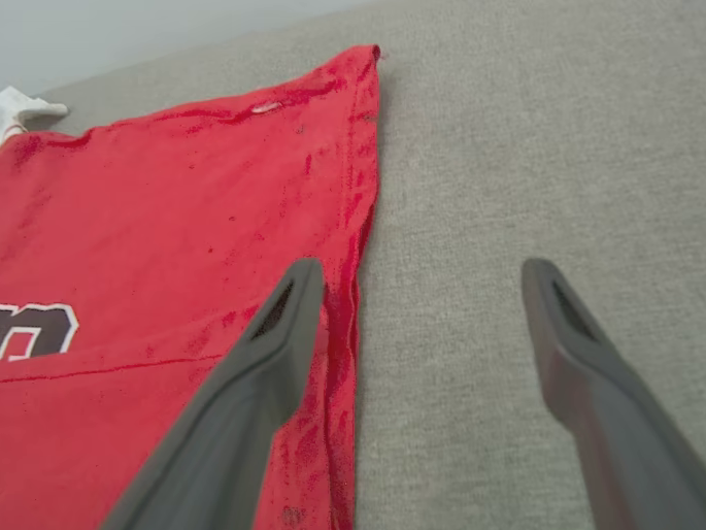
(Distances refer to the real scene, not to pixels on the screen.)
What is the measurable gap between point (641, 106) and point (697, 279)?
0.10 metres

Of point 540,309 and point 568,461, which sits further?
point 568,461

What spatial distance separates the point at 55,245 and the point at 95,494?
15.0cm

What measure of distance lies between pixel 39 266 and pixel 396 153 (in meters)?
0.20

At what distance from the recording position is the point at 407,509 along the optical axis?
0.532ft

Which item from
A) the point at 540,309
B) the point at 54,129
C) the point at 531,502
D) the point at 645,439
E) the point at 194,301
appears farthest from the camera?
the point at 54,129

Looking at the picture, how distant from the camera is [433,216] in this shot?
0.22 meters

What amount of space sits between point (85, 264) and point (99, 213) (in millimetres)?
37

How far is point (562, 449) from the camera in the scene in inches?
6.09

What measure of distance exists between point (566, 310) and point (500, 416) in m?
0.09

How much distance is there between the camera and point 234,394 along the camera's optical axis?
7.7 cm

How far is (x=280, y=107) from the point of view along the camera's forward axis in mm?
295

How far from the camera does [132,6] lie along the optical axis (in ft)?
1.91

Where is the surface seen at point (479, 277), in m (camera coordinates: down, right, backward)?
(0.005, 0.050, -0.194)

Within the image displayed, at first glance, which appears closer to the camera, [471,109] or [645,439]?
[645,439]

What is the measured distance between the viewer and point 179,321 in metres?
0.23

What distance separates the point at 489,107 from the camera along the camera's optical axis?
0.814 feet

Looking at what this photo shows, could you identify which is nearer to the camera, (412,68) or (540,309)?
(540,309)

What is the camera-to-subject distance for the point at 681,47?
23.5 centimetres

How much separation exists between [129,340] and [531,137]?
0.665ft

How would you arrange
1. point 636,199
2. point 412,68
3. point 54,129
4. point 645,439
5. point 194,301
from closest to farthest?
1. point 645,439
2. point 636,199
3. point 194,301
4. point 412,68
5. point 54,129

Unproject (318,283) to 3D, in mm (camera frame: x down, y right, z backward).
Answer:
(3, -7, -102)

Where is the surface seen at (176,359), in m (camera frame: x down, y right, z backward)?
(0.038, -0.071, -0.215)
